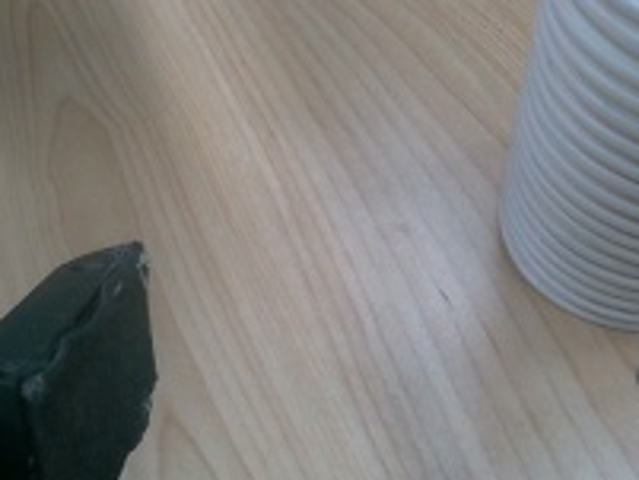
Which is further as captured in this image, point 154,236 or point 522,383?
point 154,236

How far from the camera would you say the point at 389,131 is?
0.728 ft

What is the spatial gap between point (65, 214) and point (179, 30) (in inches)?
3.38

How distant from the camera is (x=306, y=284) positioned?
0.195 m

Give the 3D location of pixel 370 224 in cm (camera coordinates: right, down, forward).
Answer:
(1.5, -0.5, 20.4)

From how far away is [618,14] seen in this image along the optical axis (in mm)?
111

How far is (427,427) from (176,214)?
0.099 metres

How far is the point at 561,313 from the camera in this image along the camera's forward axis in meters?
0.182

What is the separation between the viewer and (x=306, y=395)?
0.178 metres

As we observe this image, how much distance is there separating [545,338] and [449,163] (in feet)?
0.206

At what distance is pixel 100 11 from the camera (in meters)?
0.270

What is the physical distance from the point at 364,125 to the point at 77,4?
5.16 inches

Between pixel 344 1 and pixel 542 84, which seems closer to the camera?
pixel 542 84

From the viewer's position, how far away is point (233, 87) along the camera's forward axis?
24.0cm

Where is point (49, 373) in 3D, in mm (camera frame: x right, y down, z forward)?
(-26, 13, 67)

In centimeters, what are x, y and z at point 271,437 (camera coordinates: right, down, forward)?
(-1.2, 4.9, 17.3)

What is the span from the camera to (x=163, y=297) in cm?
19.8

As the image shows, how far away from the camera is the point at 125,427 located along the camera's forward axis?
0.284 feet

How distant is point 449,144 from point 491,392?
81mm

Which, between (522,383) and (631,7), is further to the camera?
(522,383)

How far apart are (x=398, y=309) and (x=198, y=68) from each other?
0.389ft

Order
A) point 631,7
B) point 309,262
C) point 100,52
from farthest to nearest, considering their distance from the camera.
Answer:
1. point 100,52
2. point 309,262
3. point 631,7

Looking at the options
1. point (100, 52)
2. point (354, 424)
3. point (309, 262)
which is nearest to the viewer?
point (354, 424)
